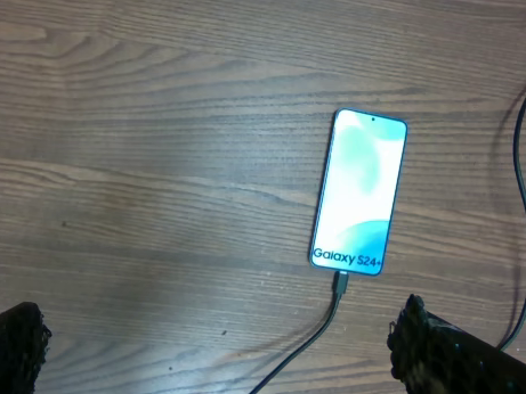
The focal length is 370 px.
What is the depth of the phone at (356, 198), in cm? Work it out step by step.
Real span ≈ 15.6 cm
Opposite edges: (344, 270), (372, 114)
Span in pixels = sqrt((372 - 344)^2 + (270 - 114)^2) = 158 px
Distance from the camera = focal length * real span / span in pixels = 370 * 15.6 / 158 = 36.5 cm
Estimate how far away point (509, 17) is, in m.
0.387
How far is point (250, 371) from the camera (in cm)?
36.5
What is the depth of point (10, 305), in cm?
33.9
